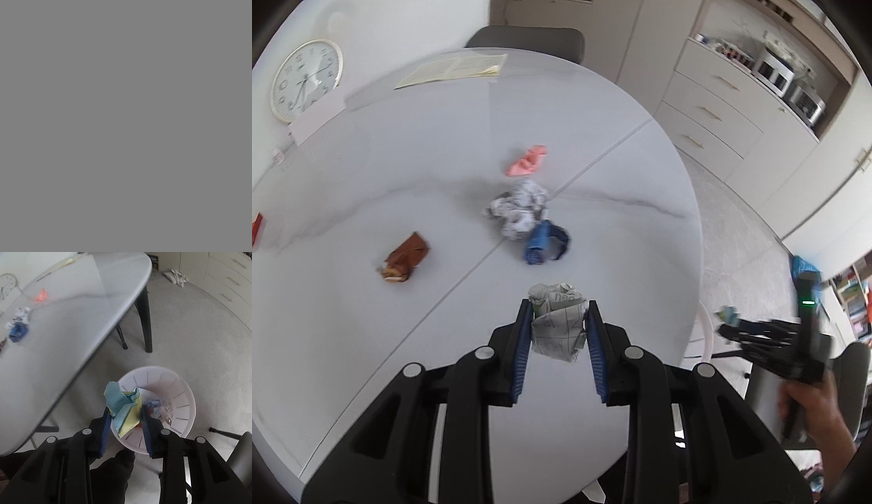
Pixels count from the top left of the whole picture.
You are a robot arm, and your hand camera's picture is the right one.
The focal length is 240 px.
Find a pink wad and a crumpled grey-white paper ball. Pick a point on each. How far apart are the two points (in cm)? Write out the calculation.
Pink wad: at (527, 161), depth ≈ 29.4 cm
Crumpled grey-white paper ball: at (556, 326), depth ≈ 11.4 cm
Offset across the image ≈ 15.9 cm
Depth offset = 29.4 − 11.4 = 18.0 cm
Distance = √(offset across the image² + depth offset²) = √(15.9² + 18.0²) = 24.0 cm
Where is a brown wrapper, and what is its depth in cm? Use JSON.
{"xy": [403, 257], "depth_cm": 21.5}
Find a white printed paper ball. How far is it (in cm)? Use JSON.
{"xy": [516, 209], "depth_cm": 23.0}
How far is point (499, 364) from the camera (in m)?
0.074
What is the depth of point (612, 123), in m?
0.411
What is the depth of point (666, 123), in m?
1.605
